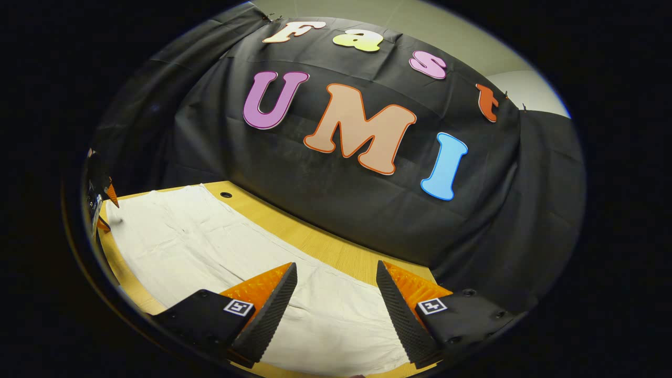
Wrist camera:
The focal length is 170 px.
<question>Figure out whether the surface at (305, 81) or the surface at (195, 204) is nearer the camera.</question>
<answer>the surface at (195, 204)</answer>
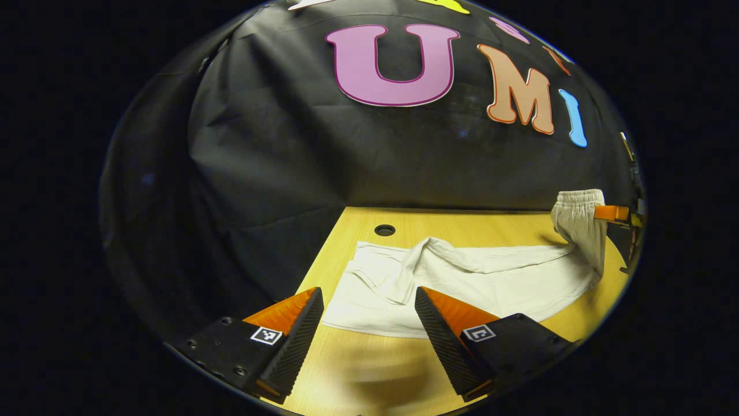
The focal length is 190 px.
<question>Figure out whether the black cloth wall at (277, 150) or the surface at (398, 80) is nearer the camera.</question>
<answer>the surface at (398, 80)</answer>
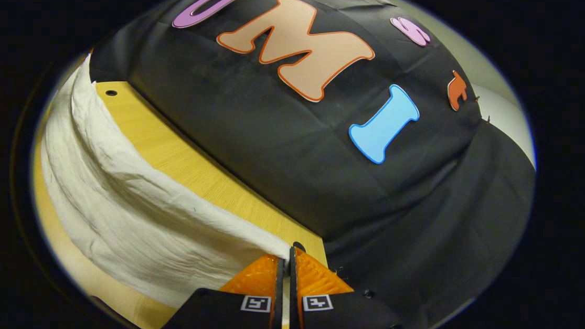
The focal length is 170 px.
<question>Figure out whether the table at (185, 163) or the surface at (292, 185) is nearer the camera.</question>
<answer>the table at (185, 163)</answer>
